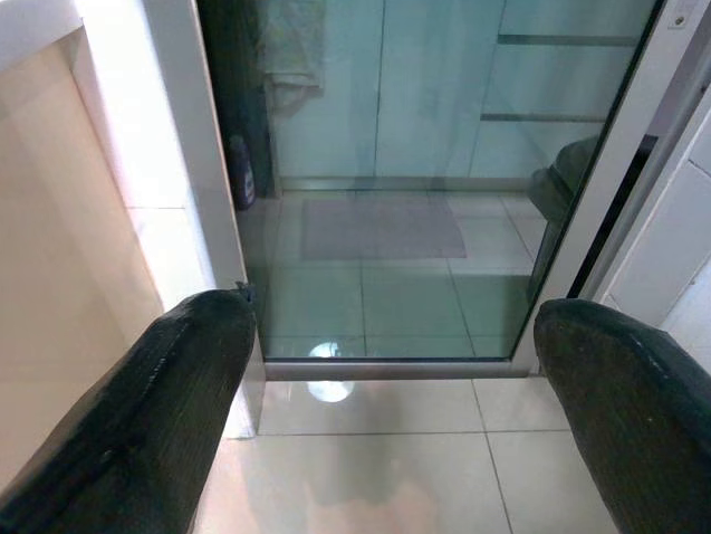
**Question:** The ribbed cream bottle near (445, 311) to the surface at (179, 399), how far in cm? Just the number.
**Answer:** Not in the image

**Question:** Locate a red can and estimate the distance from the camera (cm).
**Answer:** No red can visible

**Question:** Farther one, the surface at (175, 172) or the bottle?
**Answer:** bottle

